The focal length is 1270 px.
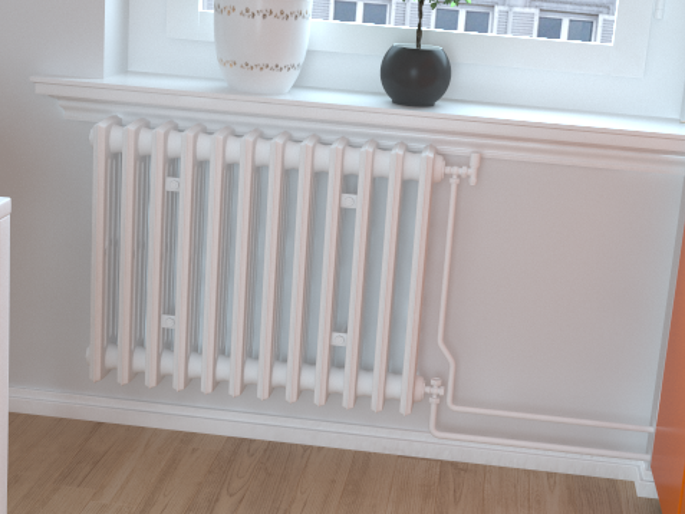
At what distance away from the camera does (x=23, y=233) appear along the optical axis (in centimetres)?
294

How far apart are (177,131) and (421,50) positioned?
55 centimetres

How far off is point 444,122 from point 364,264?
0.35 m

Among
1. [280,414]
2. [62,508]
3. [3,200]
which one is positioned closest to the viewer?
[3,200]

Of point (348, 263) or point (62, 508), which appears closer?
point (62, 508)

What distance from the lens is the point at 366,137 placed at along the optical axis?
277 centimetres

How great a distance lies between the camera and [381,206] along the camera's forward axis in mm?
2816

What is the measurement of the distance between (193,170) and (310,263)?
334 millimetres

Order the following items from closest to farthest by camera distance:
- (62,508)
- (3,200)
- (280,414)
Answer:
(3,200) < (62,508) < (280,414)

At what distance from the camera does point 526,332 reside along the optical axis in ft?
9.33

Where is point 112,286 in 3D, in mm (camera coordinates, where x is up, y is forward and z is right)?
(-66, 2887, -518)

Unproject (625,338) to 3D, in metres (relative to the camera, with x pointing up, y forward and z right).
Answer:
(-0.18, 2.82, 0.63)

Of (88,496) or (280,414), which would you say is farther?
(280,414)

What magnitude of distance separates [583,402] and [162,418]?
975 mm

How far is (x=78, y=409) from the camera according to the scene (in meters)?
3.01

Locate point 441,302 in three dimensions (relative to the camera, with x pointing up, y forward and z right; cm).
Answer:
(-10, 277, 22)

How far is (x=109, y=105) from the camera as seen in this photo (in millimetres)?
2823

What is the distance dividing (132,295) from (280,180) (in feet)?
1.44

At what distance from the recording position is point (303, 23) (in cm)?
275

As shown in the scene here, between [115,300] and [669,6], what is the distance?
1.41 metres

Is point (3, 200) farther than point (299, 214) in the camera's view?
No

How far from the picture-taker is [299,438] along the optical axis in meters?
2.96

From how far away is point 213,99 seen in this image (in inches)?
108
